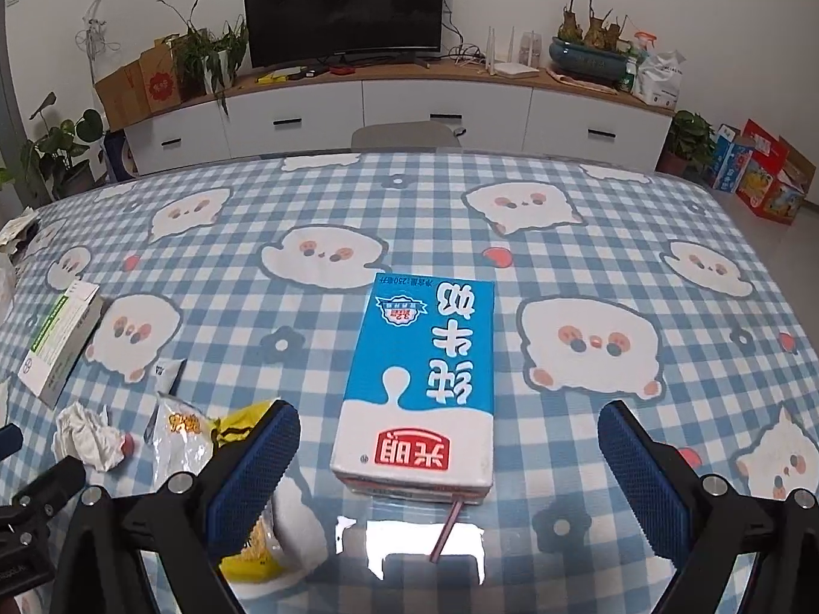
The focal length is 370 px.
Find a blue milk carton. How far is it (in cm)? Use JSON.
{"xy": [414, 433], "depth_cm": 14.2}
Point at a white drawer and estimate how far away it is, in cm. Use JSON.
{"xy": [575, 126], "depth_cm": 118.2}
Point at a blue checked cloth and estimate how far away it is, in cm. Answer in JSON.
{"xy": [558, 581], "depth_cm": 13.3}
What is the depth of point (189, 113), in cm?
102.8
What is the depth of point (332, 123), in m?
1.159
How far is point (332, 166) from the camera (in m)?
0.363
